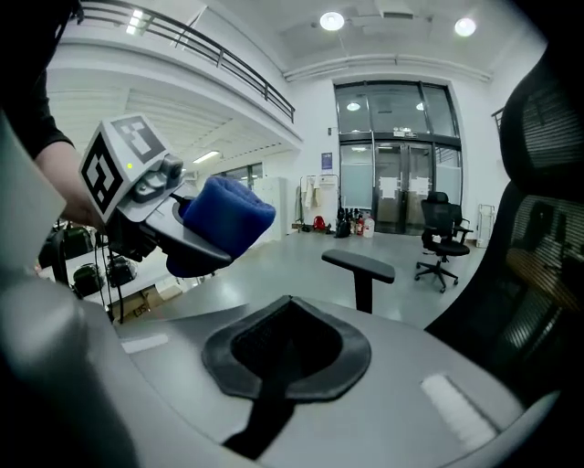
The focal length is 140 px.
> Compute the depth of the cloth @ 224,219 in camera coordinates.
0.130 metres
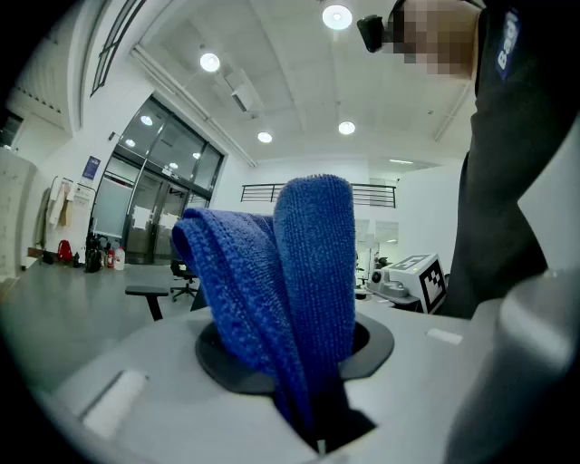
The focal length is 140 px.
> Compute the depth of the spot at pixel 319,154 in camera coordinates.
4.822 metres
